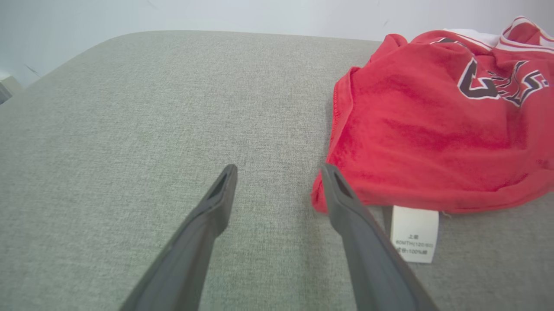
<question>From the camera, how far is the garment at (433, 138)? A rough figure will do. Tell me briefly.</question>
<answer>Depth: 16 centimeters.</answer>
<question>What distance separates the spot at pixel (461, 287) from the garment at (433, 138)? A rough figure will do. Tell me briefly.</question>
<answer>Close to 10 centimeters.</answer>
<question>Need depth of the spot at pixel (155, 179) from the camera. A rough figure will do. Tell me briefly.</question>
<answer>The spot at pixel (155, 179) sits about 15 centimeters away.</answer>
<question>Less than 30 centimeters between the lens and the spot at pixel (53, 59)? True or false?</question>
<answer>false</answer>
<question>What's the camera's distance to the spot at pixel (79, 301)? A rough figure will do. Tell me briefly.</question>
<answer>11 centimeters, roughly.</answer>
